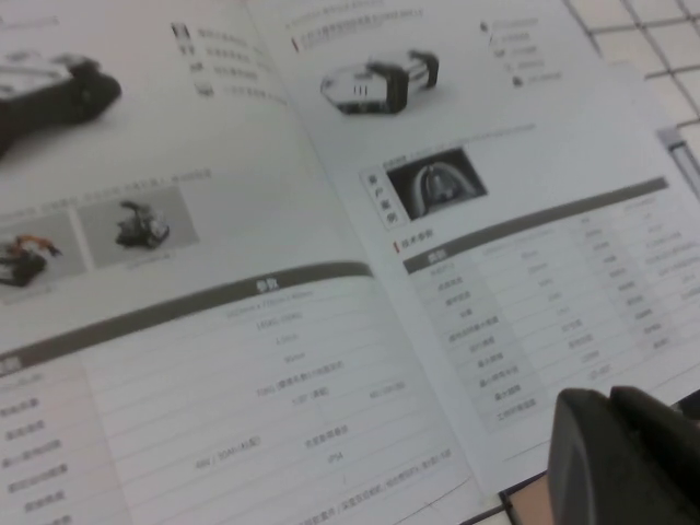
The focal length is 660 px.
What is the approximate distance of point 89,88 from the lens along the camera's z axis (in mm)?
305

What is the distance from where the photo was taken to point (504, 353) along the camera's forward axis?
321mm

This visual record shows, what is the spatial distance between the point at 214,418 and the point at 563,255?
20.5cm

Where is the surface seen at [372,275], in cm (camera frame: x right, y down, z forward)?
(1.3, 0.2, 32.9)

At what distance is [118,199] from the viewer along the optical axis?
0.294 meters

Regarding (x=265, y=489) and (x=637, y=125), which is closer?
(x=265, y=489)

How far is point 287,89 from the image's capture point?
0.371 m

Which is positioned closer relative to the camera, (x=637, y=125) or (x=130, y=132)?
(x=130, y=132)

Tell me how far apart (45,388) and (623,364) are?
269 millimetres

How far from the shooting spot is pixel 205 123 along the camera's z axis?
0.324m

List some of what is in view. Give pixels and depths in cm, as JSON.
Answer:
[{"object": "page", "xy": [525, 230], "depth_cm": 35.9}]

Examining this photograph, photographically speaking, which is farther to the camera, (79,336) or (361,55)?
(361,55)

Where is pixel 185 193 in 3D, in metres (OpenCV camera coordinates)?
(-0.073, -0.036, 0.303)

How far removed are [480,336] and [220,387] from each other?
0.425ft

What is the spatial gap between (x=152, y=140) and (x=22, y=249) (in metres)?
0.076

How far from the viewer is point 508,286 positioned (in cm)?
33.9

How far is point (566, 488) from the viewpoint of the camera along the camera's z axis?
105 mm

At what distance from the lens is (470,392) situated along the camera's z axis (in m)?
0.310
